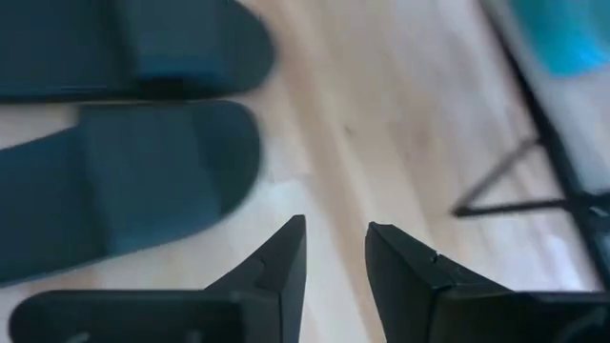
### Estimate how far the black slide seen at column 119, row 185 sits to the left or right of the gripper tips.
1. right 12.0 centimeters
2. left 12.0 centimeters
2. left 12.0 centimeters

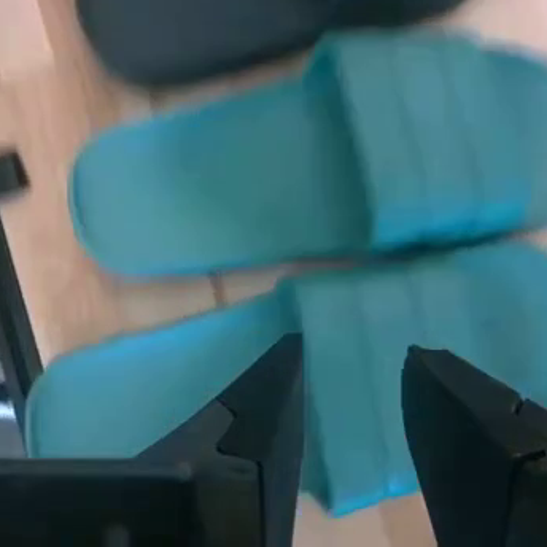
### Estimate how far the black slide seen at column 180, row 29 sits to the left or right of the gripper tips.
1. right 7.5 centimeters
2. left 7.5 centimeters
2. left 7.5 centimeters

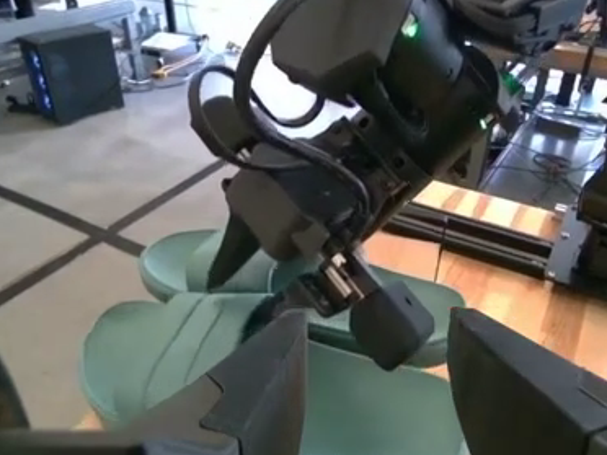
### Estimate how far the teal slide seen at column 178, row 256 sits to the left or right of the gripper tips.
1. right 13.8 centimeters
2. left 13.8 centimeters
2. left 13.8 centimeters

